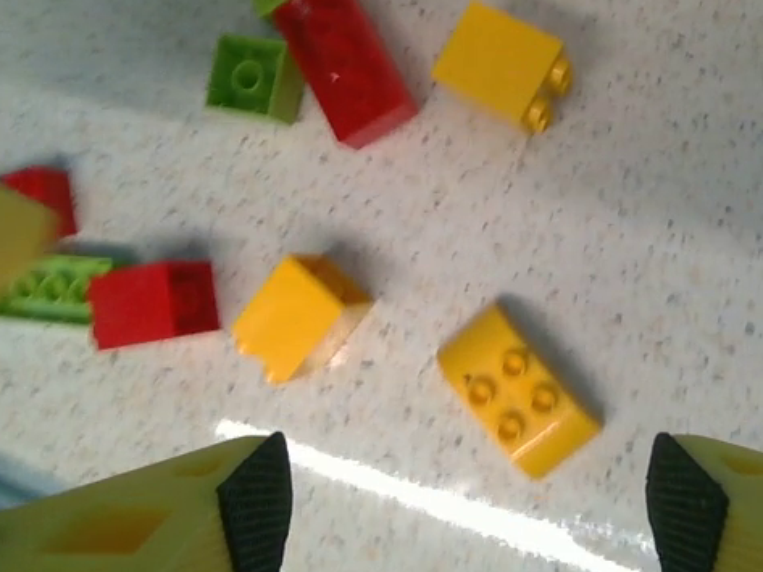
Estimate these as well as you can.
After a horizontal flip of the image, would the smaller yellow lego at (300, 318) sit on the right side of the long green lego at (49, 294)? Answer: no
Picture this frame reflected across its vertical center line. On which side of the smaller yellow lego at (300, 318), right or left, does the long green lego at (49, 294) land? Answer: right
